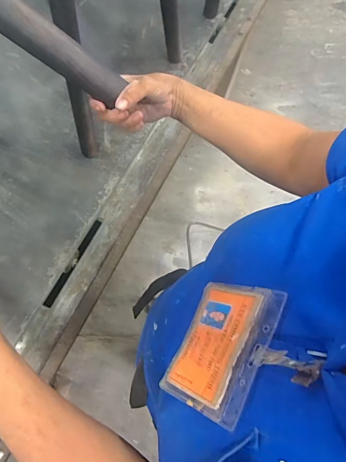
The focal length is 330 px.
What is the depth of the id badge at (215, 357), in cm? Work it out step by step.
Opposite edges: (260, 287), (199, 412)
True size ≈ 10.9 cm
Size in pixels = sqrt((260 - 199)^2 + (412 - 287)^2) = 139 px
Distance from the camera = focal length * true size / size in pixels = 330 * 10.9 / 139 = 25.9 cm
